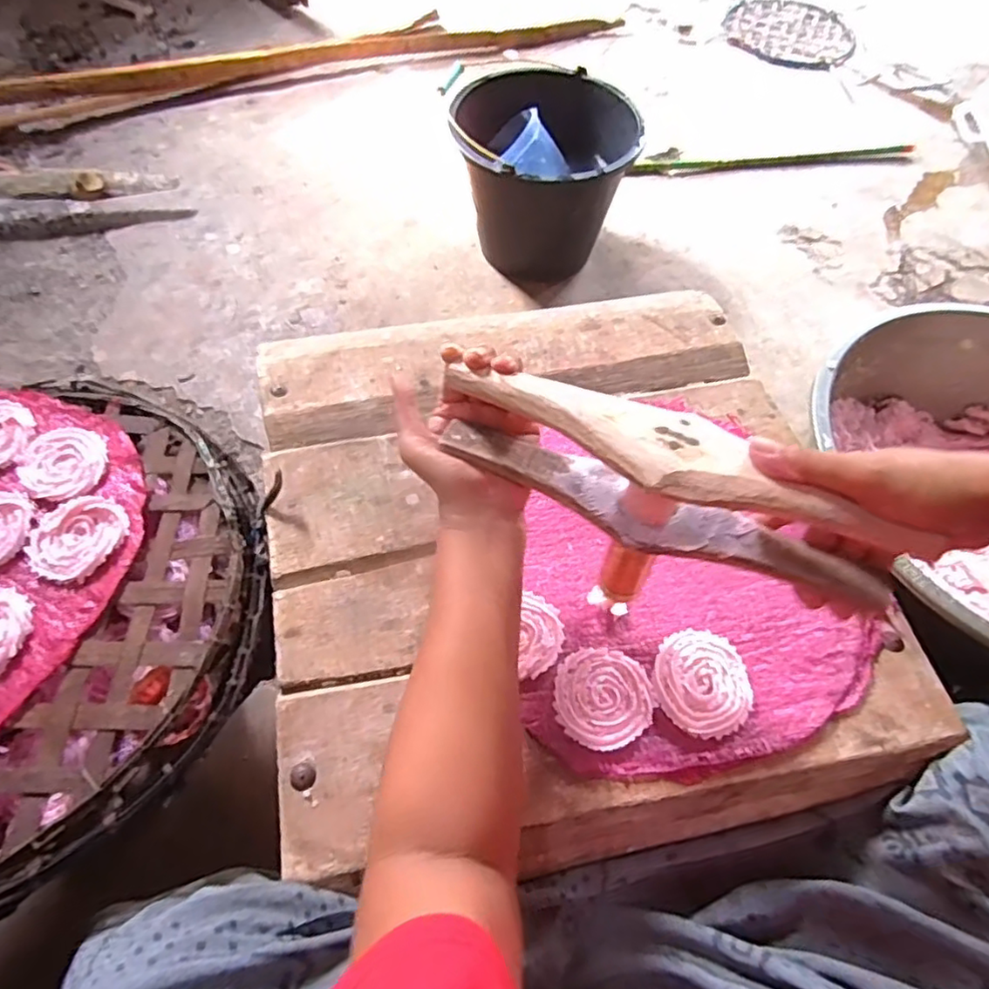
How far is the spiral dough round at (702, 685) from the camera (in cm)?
48.7
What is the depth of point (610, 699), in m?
0.469
